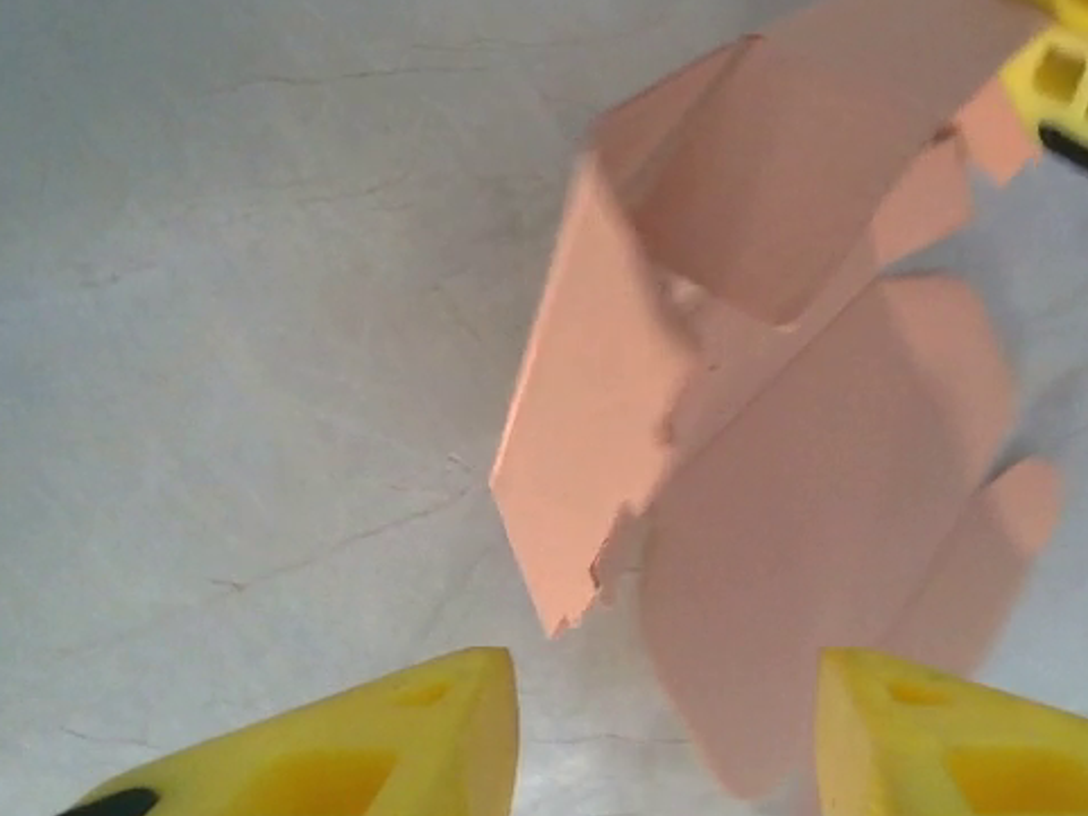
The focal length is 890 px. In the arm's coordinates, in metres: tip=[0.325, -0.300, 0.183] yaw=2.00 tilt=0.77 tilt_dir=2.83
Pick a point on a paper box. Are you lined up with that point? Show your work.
Paper box: pixel (808, 471)
Going straight down, the gripper lands at: (317, 543)
Gap right in the image ~ 0.166 m
Gap up in the image ~ 0.015 m
Image right, in the arm's axes = (cos(yaw), sin(yaw)) = (cos(2.00), sin(2.00)) = (-0.416, 0.909)
Image up, in the arm's axes = (-sin(yaw), cos(yaw)) = (-0.909, -0.416)
Move = gap right * image right + gap up * image up = 0.166 * (-0.416, 0.909) + 0.015 * (-0.909, -0.416) = (-0.083, 0.145) m
Goal = tip + move = (0.325, -0.300) + (-0.083, 0.145) = (0.242, -0.155) m
Length of the move = sqrt((-0.083)**2 + 0.145**2) = 0.167 m
Lined up (within 0.02 m)? 0.167 >= 0.02, so no
